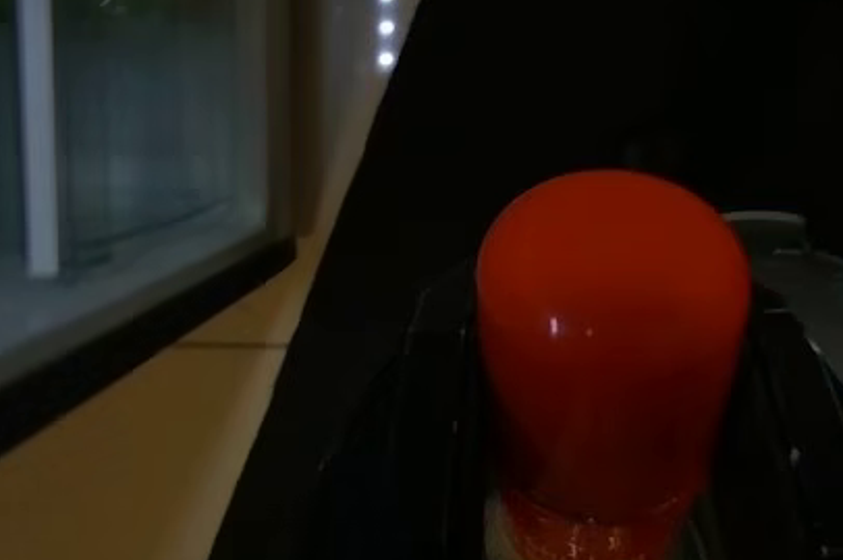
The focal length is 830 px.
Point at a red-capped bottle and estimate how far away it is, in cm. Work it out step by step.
Pixel: (611, 276)
Endpoints: (496, 428), (714, 429)
Size in pixels = √((714 − 496)² + (429 − 428)²) = 218 px
Actual size ≈ 2.1 cm
Distance from the camera = focal length × actual size / size in pixels = 830 × 2.1 / 218 = 8.0 cm
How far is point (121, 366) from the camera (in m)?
0.342
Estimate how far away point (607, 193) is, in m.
0.082
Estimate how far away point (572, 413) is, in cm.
7.4
